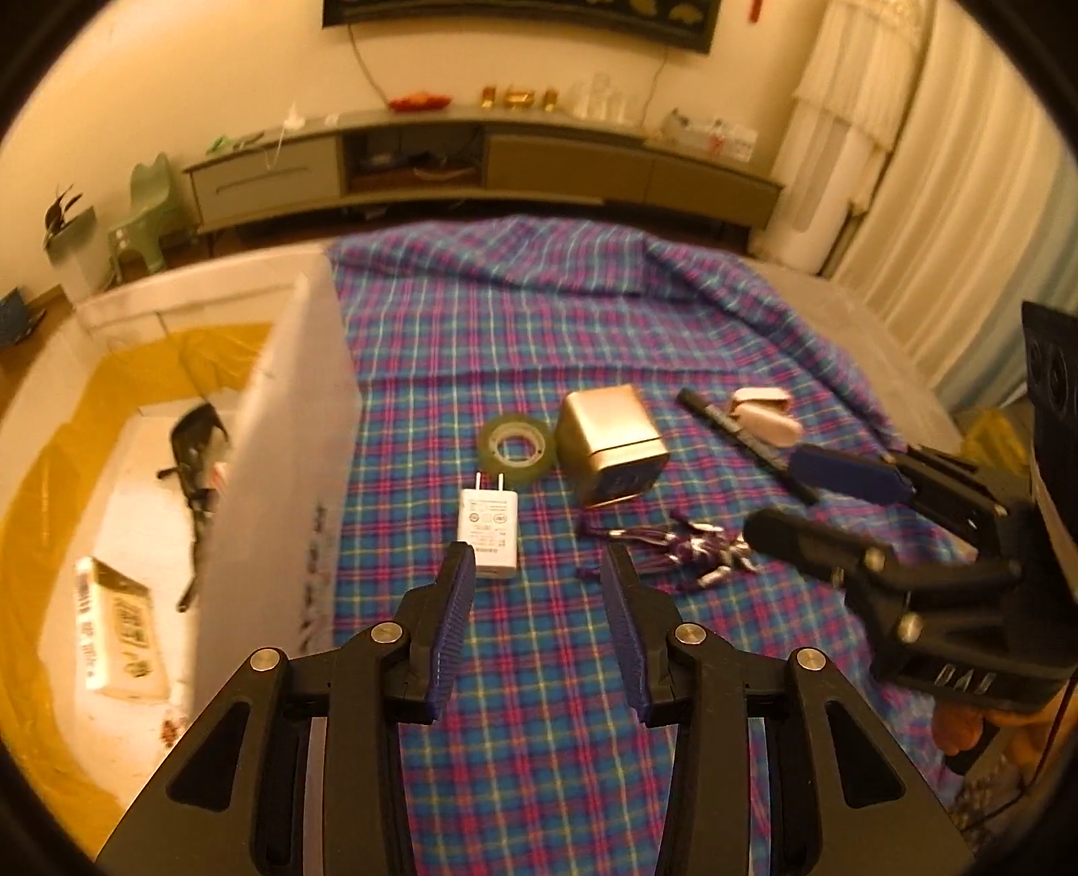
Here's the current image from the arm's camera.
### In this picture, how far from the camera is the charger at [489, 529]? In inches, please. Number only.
8.0

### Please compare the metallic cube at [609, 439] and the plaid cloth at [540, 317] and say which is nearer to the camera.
metallic cube

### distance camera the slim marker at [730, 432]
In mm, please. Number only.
275

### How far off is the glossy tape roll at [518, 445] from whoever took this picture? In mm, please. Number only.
259

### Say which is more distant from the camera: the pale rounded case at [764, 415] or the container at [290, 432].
pale rounded case

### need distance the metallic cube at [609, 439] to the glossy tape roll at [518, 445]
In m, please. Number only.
0.068

